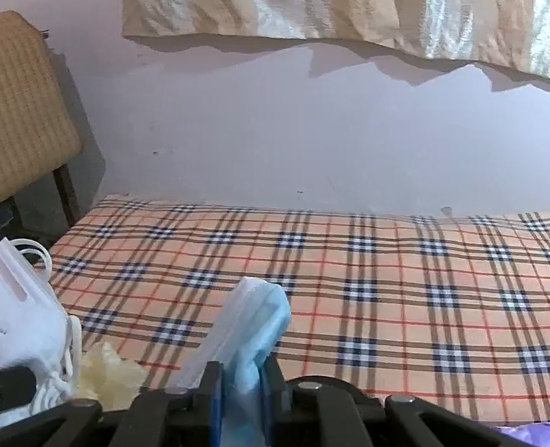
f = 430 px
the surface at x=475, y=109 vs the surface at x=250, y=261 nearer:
surface at x=250, y=261
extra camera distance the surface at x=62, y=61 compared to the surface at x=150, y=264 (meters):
0.54
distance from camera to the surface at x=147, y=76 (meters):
1.08
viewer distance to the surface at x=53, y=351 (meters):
0.18
